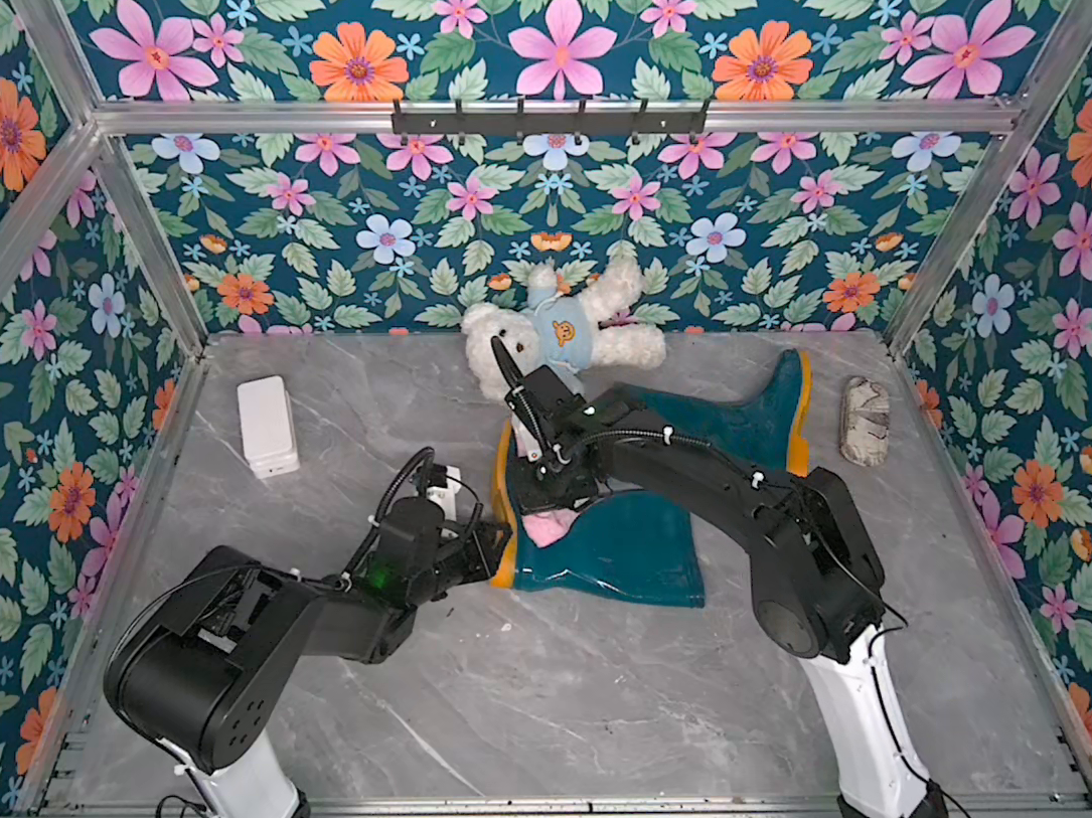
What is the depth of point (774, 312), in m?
1.240
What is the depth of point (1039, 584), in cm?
95.5
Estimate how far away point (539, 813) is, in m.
0.792
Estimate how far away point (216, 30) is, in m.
0.877
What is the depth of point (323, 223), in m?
1.093
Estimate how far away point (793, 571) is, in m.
0.552
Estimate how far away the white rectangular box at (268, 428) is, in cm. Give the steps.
Physical size ≈ 15.5 cm
Edge pixels: (261, 378), (275, 478)
Apparent size = sqrt((275 - 261)^2 + (478 - 378)^2) = 101 px
Focal length ≈ 740 px
Distance from the camera = focal length * physical size / apparent size = 740 * 15.5 / 101 = 113.6 cm
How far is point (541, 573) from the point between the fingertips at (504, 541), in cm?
6.4
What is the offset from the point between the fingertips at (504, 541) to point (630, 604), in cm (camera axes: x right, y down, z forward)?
16.0, 7.8, -0.6
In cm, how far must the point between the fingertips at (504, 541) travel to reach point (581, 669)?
17.9
